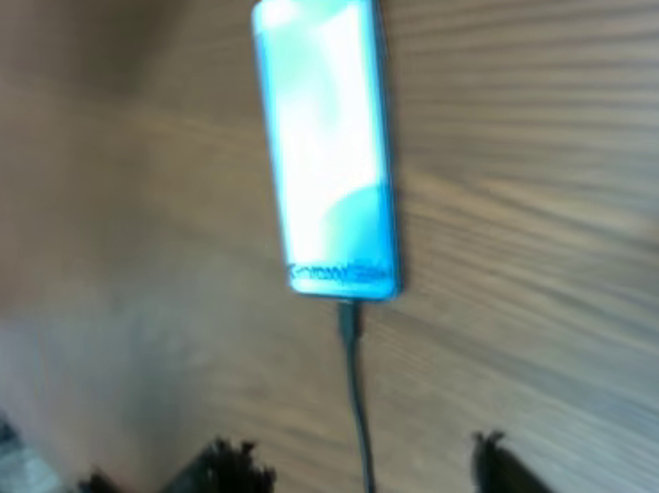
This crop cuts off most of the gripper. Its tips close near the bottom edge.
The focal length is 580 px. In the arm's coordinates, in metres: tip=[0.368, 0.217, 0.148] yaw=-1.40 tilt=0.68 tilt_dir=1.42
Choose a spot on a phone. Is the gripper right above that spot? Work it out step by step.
Phone: at (317, 36)
Going straight down, the gripper lands at: (630, 281)
Offset right in the picture ≈ -0.149 m
Offset up in the picture ≈ 0.098 m
Picture right, in the arm's axes = (cos(yaw), sin(yaw)) = (cos(-1.40), sin(-1.40)) = (0.170, -0.985)
Picture up, in the arm's axes = (-sin(yaw), cos(yaw)) = (0.985, 0.170)
Move = offset right * picture right + offset up * picture up = -0.149 * (0.170, -0.985) + 0.098 * (0.985, 0.170) = (0.071, 0.163) m
New position = tip + move = (0.368, 0.217) + (0.071, 0.163) = (0.439, 0.380) m
Length of the move = sqrt(0.071^2 + 0.163^2) = 0.178 m
Lined up (within 0.02 m)? 0.178 >= 0.02, so no
